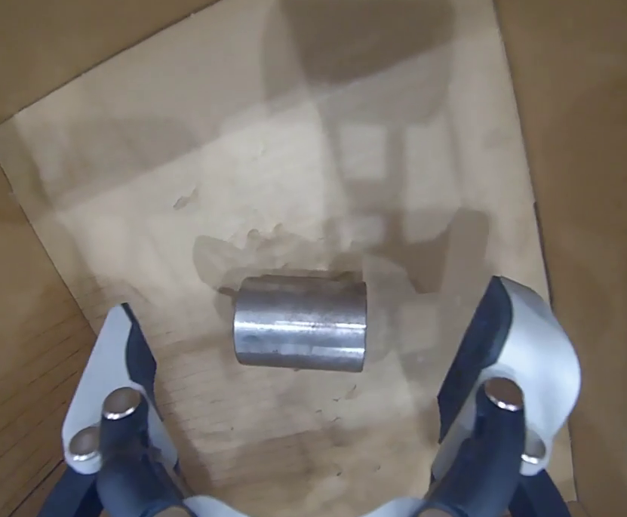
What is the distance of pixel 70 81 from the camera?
15.7 cm

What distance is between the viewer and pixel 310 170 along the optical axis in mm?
156

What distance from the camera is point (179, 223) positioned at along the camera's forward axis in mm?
169

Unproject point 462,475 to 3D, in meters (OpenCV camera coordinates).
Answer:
(0.026, 0.039, 0.062)

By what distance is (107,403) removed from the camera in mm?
79

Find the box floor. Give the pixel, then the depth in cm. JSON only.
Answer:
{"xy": [377, 137], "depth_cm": 14.9}

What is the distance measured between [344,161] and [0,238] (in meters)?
0.152

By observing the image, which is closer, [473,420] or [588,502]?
[473,420]

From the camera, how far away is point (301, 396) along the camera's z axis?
0.615 feet

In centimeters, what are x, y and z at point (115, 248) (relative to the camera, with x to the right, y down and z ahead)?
(-9.4, -0.3, 17.5)

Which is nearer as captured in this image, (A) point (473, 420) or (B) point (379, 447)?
(A) point (473, 420)

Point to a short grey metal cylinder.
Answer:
(301, 323)

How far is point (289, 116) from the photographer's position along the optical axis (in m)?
0.151

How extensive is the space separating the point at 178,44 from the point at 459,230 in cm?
14.0

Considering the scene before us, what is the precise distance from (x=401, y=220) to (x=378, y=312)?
4.5 cm

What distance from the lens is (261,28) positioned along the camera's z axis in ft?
0.472

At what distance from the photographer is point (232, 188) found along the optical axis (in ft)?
0.531

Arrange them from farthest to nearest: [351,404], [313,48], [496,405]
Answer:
[351,404] > [313,48] > [496,405]

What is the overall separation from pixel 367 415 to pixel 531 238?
0.118 m
